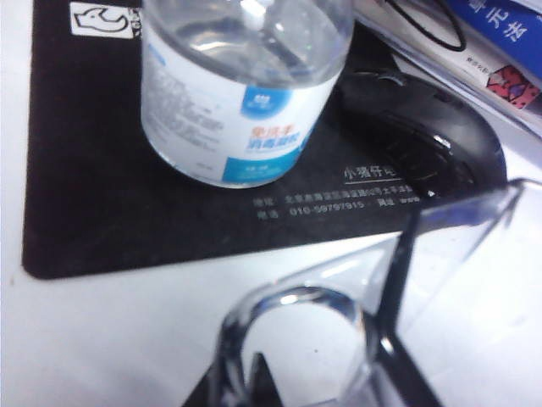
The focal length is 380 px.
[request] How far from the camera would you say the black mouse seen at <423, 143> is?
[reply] 8.5 inches
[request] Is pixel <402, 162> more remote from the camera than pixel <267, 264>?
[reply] yes
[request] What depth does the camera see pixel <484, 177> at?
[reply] 8.6 inches
